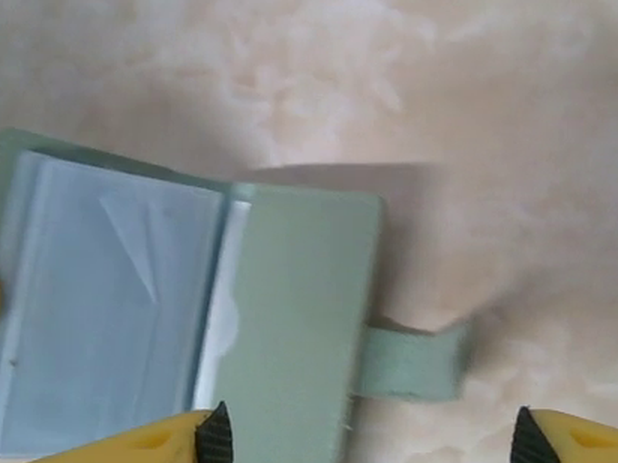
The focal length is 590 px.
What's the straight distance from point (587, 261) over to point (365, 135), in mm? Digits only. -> 89
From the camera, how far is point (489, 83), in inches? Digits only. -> 7.4
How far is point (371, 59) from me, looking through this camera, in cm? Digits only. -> 21.7
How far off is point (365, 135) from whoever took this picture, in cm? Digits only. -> 21.3
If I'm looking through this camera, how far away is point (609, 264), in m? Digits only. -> 0.160
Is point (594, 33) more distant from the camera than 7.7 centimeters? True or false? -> true
